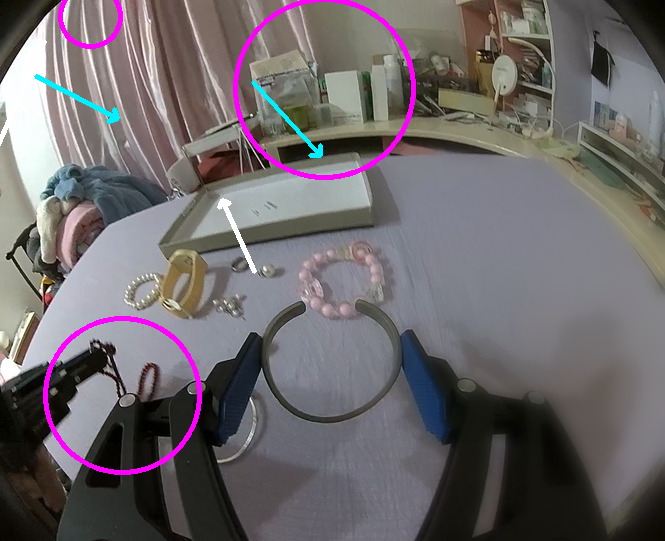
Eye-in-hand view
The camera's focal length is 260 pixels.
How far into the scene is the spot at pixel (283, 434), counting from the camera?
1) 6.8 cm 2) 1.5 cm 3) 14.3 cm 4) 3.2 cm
3) 14.3 cm
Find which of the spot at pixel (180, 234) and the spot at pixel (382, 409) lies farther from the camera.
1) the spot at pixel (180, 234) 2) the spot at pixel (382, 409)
1) the spot at pixel (180, 234)
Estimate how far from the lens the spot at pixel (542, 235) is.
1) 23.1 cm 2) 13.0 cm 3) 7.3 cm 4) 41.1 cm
1) 23.1 cm
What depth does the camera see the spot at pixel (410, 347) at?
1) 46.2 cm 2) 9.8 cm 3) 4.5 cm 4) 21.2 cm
2) 9.8 cm
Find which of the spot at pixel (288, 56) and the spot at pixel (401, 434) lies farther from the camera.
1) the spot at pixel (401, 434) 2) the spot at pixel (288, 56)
2) the spot at pixel (288, 56)
